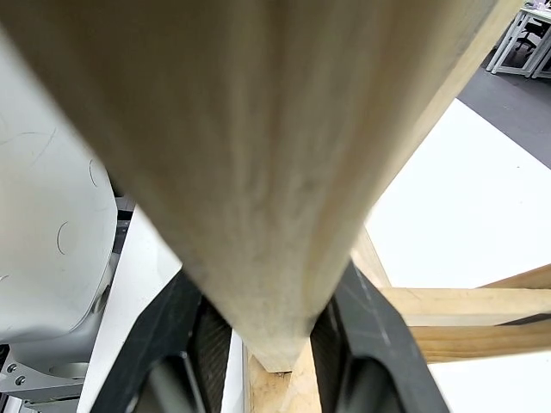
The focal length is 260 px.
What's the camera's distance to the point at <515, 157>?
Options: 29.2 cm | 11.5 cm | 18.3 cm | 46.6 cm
46.6 cm
